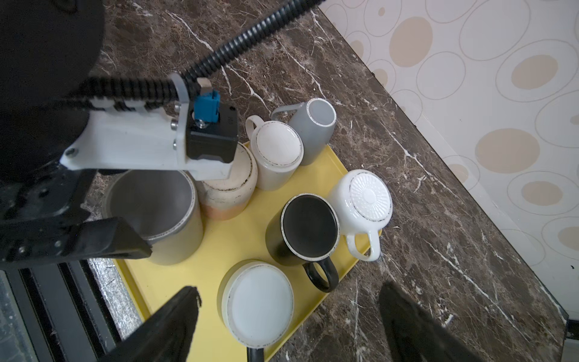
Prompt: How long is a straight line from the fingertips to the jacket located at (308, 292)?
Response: I don't see the jacket anywhere in the frame.

